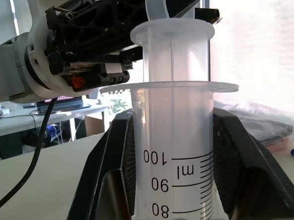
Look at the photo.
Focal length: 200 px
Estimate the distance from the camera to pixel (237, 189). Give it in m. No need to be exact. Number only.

0.06

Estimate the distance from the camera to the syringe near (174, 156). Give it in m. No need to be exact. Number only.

0.08

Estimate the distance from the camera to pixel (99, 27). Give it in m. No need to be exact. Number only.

0.10

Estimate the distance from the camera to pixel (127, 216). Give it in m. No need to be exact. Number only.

0.07

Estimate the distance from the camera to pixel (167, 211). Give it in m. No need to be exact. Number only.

0.08

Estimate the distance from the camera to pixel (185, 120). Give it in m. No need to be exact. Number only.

0.08

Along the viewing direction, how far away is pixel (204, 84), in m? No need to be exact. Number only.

0.08

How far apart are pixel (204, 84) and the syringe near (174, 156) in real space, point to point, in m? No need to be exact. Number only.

0.03

